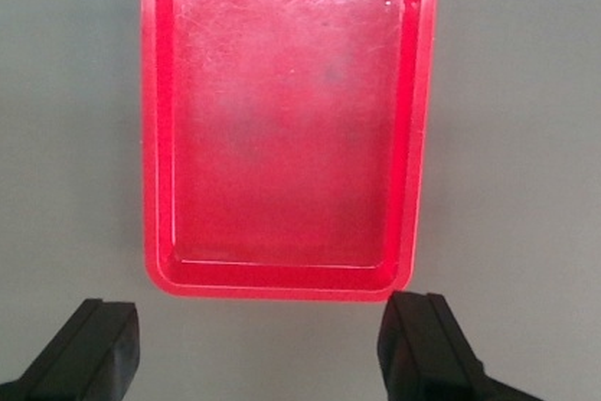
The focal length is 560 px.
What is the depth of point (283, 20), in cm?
52.9
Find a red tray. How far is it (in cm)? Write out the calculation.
Position in the image: (287, 59)
Endpoints: (143, 120), (423, 129)
Size in the image = sqrt((423 - 143)^2 + (129 - 120)^2) = 280 px
Physical size: about 26.1 cm
Distance from the camera = focal length * physical size / size in the image = 560 * 26.1 / 280 = 52.2 cm
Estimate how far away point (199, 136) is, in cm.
54.9
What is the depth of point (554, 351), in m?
0.602
